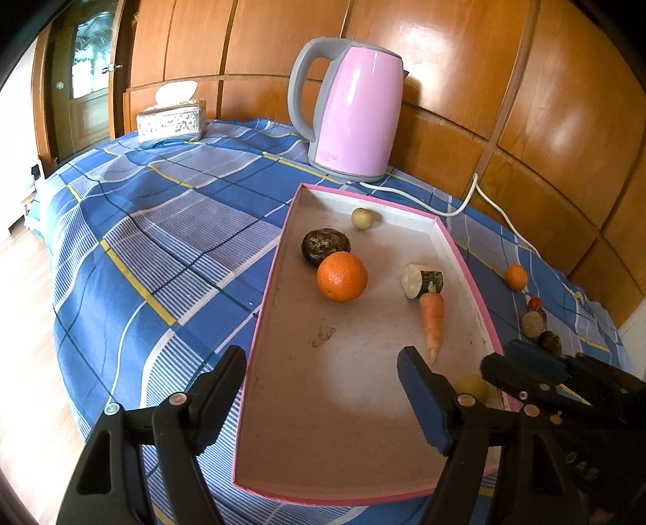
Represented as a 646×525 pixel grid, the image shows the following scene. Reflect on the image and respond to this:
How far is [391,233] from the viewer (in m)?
0.29

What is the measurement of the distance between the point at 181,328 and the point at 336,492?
150 millimetres

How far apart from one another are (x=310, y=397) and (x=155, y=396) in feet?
0.36

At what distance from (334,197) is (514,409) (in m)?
0.29

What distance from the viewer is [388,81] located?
27.9 centimetres

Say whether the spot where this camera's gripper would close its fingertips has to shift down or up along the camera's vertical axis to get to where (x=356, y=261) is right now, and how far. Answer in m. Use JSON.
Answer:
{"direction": "up", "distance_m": 0.049}

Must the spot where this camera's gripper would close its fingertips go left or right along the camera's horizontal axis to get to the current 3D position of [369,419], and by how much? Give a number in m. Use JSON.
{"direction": "right", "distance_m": 0.031}

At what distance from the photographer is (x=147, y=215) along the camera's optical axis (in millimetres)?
244

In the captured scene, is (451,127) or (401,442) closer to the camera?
(401,442)

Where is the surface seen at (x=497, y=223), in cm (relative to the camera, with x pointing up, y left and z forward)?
(12.6, -38.9, 43.3)

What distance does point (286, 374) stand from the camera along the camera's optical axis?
0.15 metres

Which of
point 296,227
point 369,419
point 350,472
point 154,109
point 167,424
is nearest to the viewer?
point 167,424

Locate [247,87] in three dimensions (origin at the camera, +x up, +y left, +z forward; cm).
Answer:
(57.0, 21.6, 53.9)

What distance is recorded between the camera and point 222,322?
0.557ft

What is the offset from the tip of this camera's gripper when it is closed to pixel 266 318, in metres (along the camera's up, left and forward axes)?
(0.009, 0.037, 0.036)

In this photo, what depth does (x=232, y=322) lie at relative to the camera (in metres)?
0.17

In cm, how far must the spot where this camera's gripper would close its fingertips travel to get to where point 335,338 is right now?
5.0

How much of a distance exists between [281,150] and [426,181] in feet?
1.09

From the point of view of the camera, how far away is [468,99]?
0.34 meters

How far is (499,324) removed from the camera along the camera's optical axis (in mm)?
236

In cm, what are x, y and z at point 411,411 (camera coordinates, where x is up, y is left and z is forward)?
(-9.0, -6.3, 14.6)

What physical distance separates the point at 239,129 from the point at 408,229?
52.3 cm

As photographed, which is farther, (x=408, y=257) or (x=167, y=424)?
(x=408, y=257)

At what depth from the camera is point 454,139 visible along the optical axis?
0.41 metres

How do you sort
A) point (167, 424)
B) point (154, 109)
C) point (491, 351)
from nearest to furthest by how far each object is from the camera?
point (167, 424)
point (491, 351)
point (154, 109)

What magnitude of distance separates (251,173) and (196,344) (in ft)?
0.99

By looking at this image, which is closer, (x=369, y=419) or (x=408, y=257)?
(x=369, y=419)
